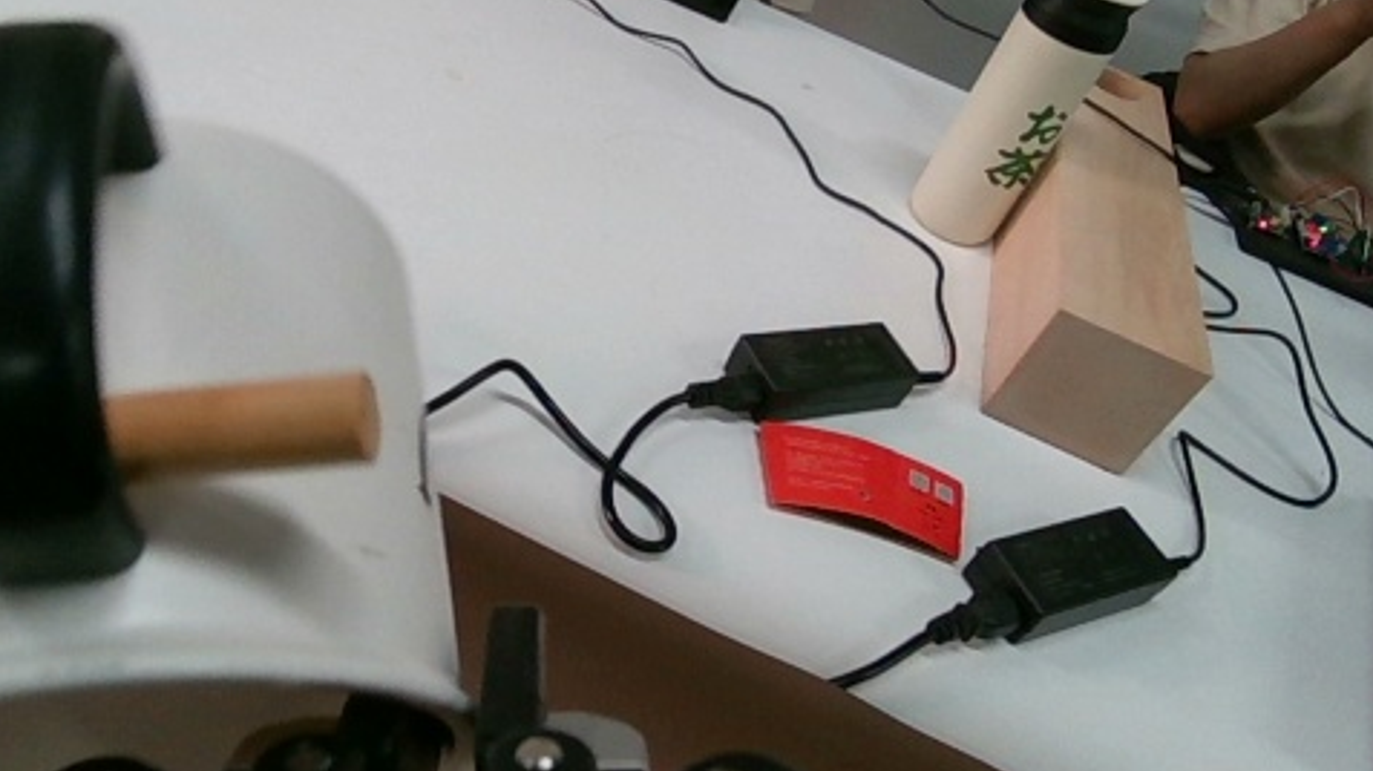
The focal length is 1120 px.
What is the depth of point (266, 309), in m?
0.131
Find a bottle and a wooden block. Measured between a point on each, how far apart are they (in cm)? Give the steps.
Bottle: pixel (1069, 27), depth ≈ 72.7 cm
Wooden block: pixel (1100, 355), depth ≈ 64.2 cm
Offset in the image plane ≈ 20.9 cm
Depth offset = 72.7 − 64.2 = 8.5 cm
Total distance = √(offset in the image plane² + depth offset²) = √(20.9² + 8.5²) = 22.6 cm
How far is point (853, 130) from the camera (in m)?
0.922
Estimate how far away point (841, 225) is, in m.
0.811
